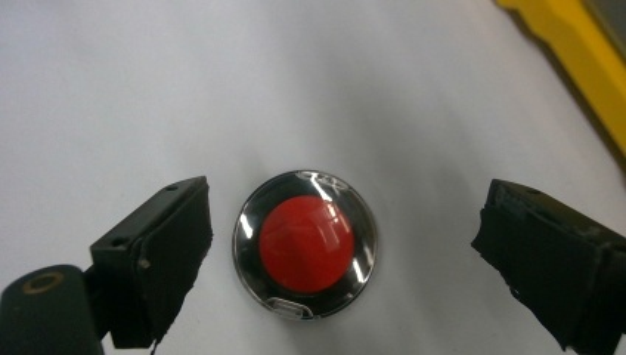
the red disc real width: 4 cm.
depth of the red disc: 14 cm.
